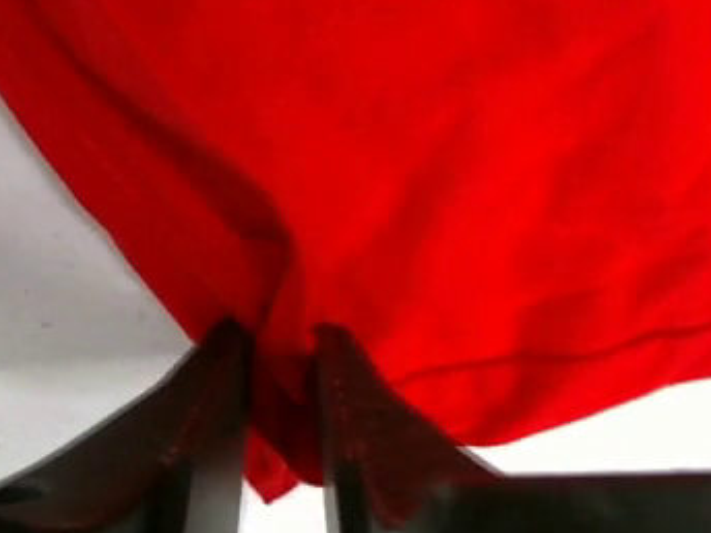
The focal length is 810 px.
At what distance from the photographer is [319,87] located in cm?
13.8

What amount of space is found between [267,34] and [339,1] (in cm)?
1.3

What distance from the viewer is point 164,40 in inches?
5.07

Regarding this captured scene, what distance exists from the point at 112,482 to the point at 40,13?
0.271 feet

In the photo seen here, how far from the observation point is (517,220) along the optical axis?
0.505 ft

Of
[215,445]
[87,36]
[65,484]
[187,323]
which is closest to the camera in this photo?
[65,484]

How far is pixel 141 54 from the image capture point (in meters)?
0.13

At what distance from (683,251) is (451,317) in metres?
0.05

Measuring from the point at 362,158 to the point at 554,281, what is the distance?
4.7 cm

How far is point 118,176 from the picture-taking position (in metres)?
0.14

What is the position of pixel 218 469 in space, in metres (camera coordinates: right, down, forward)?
(-0.017, 0.024, 0.097)

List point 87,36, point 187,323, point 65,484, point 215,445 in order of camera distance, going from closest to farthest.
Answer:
point 65,484, point 215,445, point 87,36, point 187,323

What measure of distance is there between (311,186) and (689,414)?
0.10 metres

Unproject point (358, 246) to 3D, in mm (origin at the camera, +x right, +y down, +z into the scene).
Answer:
(0, -4, 148)

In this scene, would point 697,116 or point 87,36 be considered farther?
point 697,116

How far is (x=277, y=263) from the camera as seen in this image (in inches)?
5.77

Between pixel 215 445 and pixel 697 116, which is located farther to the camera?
pixel 697 116

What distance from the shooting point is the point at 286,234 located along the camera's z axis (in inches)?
5.68

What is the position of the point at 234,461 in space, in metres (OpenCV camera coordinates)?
(-0.017, 0.028, 0.114)

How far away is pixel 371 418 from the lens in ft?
0.32

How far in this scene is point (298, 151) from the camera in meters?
0.14

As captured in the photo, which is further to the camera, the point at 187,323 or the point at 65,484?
the point at 187,323
